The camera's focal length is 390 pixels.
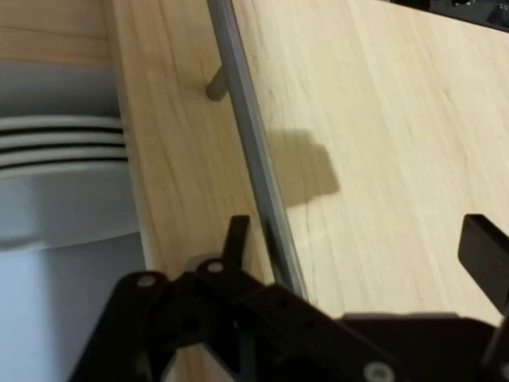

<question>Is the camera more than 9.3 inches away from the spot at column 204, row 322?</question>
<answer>No</answer>
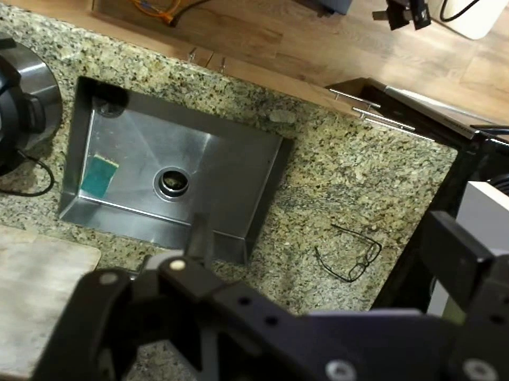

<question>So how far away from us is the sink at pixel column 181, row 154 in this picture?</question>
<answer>43.1 inches</answer>
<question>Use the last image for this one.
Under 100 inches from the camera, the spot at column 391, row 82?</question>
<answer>Yes</answer>
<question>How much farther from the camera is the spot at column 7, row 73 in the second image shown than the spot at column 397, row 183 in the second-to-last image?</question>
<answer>16.4 inches</answer>
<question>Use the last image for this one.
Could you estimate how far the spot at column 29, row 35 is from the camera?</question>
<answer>32.1 inches</answer>
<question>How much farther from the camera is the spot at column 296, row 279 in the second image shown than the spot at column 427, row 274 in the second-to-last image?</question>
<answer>34.2 inches</answer>
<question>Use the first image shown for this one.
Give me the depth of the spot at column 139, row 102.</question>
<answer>7.0 inches</answer>
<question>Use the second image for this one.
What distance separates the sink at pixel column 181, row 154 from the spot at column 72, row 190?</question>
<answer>12.3 inches</answer>
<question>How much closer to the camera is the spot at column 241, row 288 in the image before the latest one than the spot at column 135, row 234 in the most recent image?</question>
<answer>37.3 inches</answer>
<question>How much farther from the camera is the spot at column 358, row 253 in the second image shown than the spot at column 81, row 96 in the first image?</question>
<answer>33.3 inches</answer>
